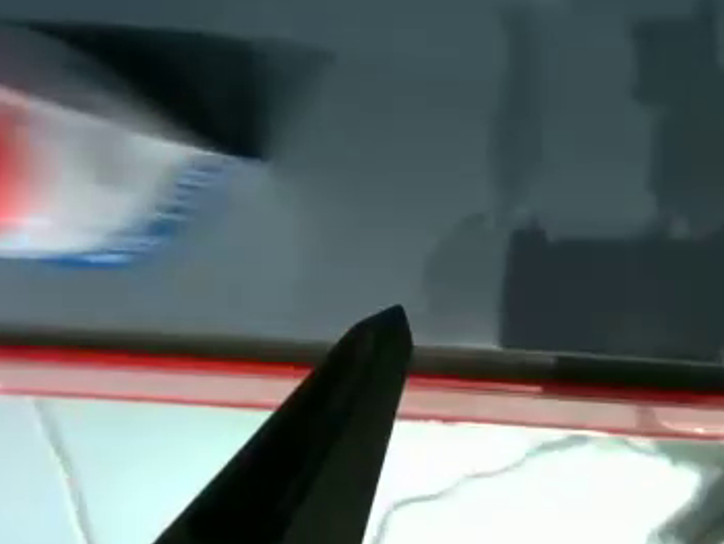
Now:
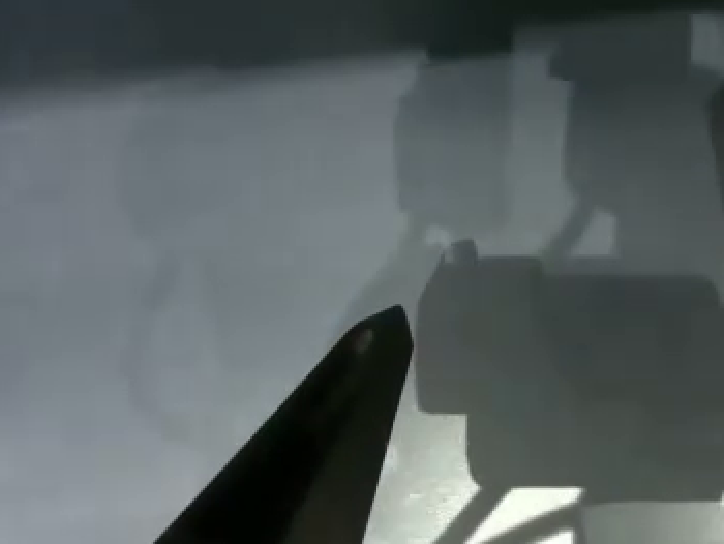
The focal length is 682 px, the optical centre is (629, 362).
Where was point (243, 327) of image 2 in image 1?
[597, 117]
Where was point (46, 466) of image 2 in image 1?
[420, 199]
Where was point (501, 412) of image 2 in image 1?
out of view
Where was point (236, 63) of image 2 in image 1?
out of view
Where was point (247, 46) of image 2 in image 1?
out of view
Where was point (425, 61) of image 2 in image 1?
out of view
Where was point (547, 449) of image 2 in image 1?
out of view
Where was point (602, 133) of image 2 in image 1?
out of view
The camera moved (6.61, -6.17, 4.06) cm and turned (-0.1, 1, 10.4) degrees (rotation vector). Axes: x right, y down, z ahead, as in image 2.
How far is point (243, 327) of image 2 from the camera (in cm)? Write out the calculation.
Same point in image 1: (597, 117)
Lens distortion: small
Corrected for the turn = (597, 117) rotated by (0.1, -1, -10.4) degrees = (541, 126)
Disparity in x = 541 − 243 = 298 px
Pixels from centre = 541 − 629 = -88 px
Depth = (focal length × move right − pixels from centre × move ahead) ÷ disparity = (682 × 6.61 − (-88) × 4.06) ÷ 298 = (4508.02 − (-357.28)) ÷ 298 = 4865.3 ÷ 298 = 16.3 cm
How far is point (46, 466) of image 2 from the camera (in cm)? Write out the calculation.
Same point in image 1: (420, 199)
Lens distortion: too large to triangulate
Estimated depth ≈ 16.1 cm
